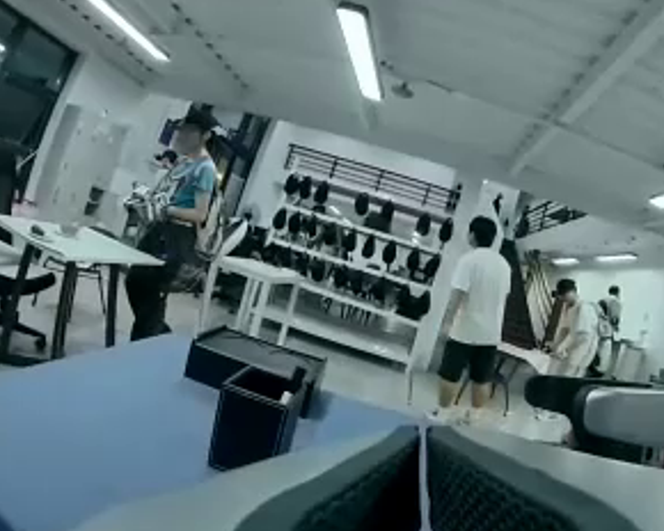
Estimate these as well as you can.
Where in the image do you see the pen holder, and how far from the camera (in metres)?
(257, 415), 0.39 m
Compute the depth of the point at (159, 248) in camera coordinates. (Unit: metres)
roughly 2.11 m
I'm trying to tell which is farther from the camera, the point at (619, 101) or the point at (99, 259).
the point at (619, 101)
